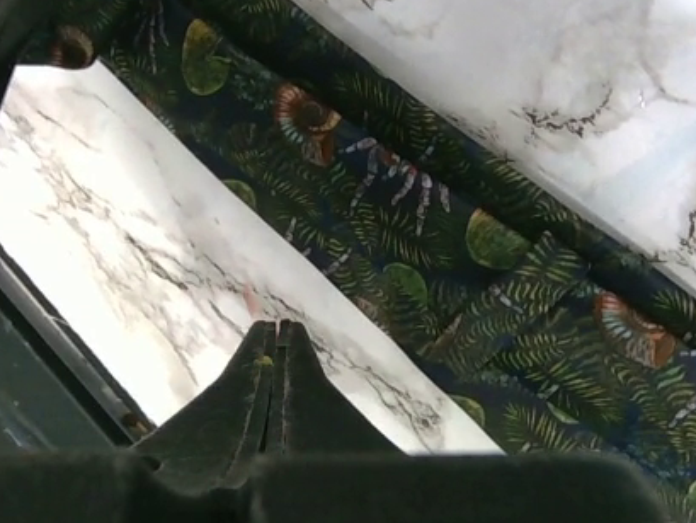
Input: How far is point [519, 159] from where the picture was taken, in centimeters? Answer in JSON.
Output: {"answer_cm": 16.1}
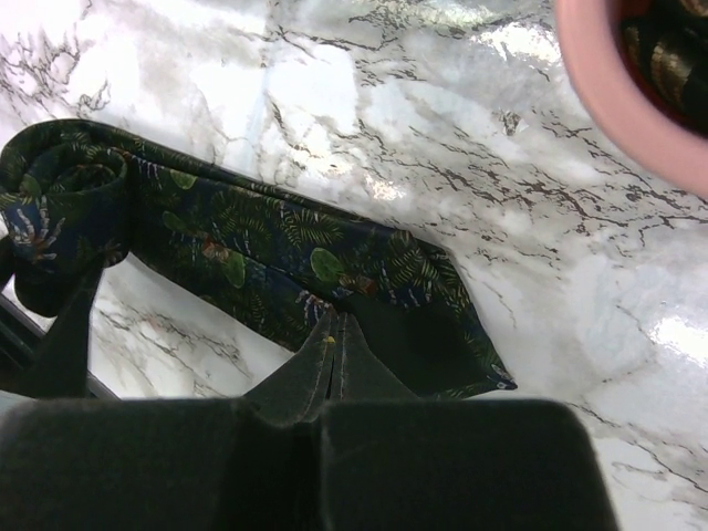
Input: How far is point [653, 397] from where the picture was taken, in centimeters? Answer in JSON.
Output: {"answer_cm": 14.0}
